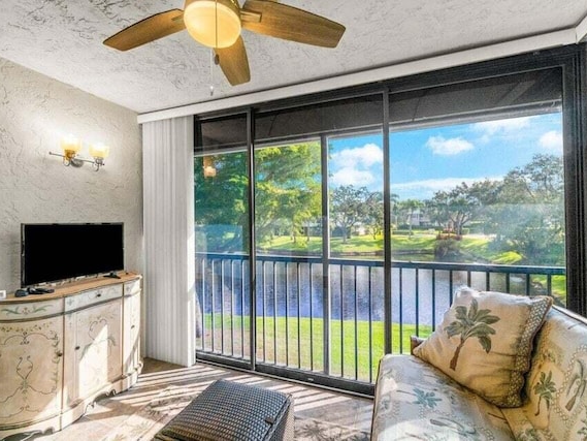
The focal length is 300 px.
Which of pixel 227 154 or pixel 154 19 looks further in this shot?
pixel 227 154

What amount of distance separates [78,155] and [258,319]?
217 cm

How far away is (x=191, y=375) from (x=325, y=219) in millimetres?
1884

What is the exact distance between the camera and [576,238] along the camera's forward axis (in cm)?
193

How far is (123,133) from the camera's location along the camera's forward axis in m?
2.94

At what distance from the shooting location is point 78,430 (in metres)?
1.99

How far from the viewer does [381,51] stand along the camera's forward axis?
6.78 ft

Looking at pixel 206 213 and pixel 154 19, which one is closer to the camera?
pixel 154 19

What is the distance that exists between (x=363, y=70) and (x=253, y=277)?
77.7 inches

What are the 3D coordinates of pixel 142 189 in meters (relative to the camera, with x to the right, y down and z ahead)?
(-1.59, -0.33, 3.10)

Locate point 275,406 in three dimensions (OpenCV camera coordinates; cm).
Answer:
(-9, 93, 149)

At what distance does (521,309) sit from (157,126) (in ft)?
10.7

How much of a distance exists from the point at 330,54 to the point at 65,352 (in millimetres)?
2764

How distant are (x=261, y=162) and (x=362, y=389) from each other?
2.14 meters

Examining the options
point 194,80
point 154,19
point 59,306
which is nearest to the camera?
point 154,19

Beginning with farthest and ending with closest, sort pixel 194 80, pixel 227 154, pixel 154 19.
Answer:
pixel 227 154, pixel 194 80, pixel 154 19

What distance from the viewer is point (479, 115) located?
2206mm

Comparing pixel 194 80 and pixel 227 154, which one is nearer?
pixel 194 80

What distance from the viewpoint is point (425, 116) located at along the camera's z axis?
7.68 feet

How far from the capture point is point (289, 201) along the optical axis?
2721 mm

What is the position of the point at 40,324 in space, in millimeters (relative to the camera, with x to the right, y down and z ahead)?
(-1654, 682, 1907)

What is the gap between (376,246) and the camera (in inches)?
96.8

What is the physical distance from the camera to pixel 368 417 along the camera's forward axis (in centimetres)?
214
